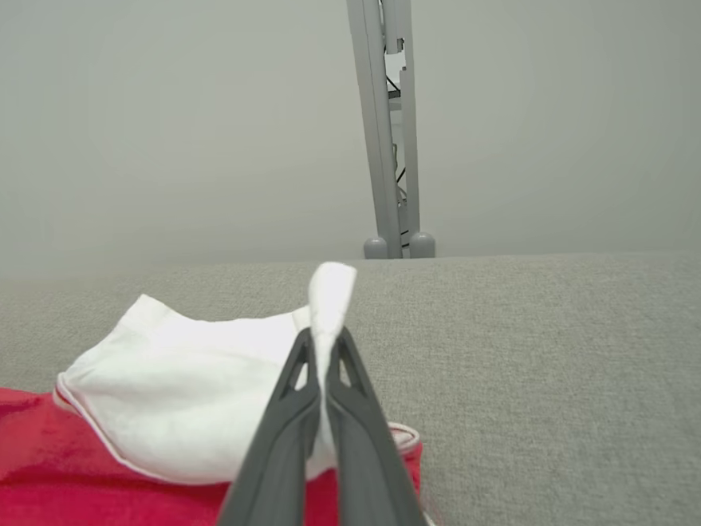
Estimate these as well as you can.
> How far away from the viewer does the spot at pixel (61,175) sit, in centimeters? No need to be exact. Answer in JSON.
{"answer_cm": 65}
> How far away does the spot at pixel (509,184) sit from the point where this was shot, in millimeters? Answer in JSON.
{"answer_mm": 545}
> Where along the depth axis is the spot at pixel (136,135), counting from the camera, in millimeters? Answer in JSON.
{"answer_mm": 575}
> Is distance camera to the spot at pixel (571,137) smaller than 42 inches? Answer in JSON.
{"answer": true}
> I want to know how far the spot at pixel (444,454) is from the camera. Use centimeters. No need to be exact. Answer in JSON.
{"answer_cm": 18}
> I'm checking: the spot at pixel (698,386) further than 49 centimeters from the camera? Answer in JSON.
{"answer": false}
